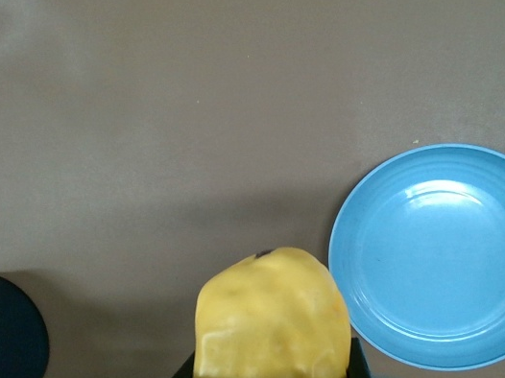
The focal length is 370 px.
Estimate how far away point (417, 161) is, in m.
0.315
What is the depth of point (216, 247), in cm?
37.3
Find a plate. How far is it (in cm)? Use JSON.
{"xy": [451, 243], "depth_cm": 32.7}
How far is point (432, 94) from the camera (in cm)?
32.0
